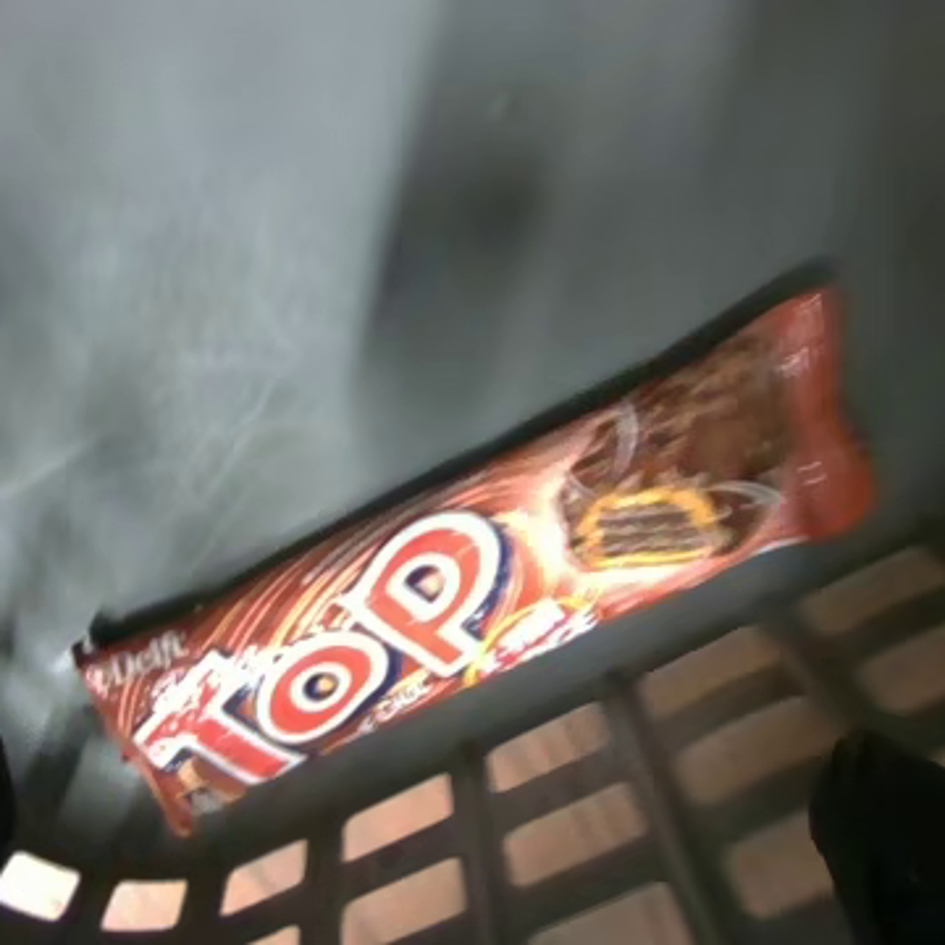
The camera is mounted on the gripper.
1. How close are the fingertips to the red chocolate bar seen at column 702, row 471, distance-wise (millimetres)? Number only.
98
